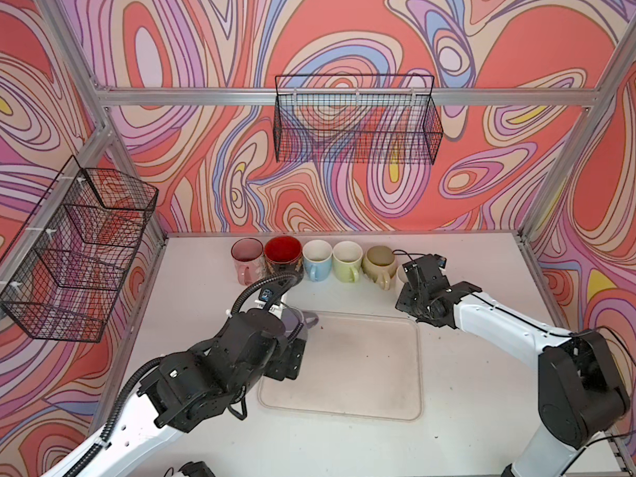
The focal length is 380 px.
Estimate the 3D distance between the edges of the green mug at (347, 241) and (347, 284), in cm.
11.9
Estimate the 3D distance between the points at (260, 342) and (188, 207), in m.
0.837
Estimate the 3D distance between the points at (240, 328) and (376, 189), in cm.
79.8
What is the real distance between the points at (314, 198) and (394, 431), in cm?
68.8
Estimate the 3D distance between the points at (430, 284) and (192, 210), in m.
0.802
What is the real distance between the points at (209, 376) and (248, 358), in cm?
5.1
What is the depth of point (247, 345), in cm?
46.7
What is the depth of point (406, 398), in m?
0.891
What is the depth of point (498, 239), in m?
1.238
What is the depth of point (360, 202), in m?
1.188
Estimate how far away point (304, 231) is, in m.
1.274
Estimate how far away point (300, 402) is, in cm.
89.6
